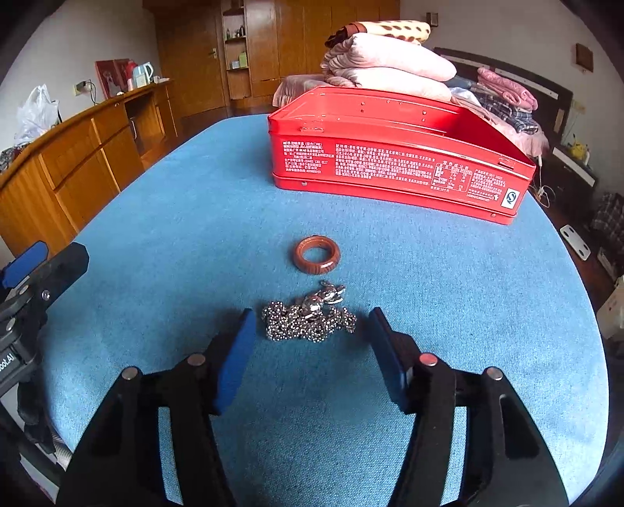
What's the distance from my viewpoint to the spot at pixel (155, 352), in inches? The spot at pixel (155, 352) sits about 4.3 in away.
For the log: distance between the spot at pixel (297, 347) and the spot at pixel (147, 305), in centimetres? I get 10.6 cm.
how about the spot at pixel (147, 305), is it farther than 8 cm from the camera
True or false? True
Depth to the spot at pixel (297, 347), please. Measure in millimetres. Roughly 115 mm.
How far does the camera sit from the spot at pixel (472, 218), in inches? It's roughly 7.2 in from the lens.
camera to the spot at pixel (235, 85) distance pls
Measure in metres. 2.673 m or so.
